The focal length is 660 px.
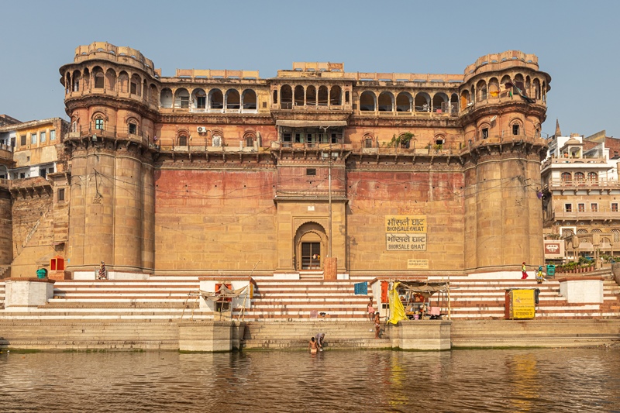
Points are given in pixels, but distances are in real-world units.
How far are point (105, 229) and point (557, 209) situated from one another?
4589cm

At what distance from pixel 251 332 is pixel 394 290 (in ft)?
22.4

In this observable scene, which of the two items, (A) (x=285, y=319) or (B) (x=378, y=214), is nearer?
(A) (x=285, y=319)

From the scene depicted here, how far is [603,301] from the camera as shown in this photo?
3597 centimetres

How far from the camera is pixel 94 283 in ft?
125

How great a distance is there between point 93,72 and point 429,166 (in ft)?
86.6

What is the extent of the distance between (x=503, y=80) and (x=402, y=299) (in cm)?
2450

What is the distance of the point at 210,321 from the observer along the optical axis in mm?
27906

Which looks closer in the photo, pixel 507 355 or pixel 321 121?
pixel 507 355

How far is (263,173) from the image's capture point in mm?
51156

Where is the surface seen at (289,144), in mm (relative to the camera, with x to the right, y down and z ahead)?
(-1561, -4713, 50062)

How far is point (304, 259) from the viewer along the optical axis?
49.8 meters

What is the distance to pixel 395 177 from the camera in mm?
51625

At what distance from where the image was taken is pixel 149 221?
49.3 m

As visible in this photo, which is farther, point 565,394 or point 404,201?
point 404,201

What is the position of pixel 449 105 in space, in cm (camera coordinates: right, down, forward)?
(1126, -816, 5331)

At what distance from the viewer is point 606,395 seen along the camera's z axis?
16.9m

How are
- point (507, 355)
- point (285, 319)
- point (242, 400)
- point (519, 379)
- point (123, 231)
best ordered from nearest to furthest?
point (242, 400) < point (519, 379) < point (507, 355) < point (285, 319) < point (123, 231)

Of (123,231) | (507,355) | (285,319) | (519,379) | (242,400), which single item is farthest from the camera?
(123,231)

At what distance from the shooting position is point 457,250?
50.6 metres

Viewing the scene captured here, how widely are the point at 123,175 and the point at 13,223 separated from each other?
2505cm

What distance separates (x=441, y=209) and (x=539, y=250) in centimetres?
794

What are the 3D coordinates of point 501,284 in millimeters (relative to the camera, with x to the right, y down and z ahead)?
(11558, 4736, 39844)
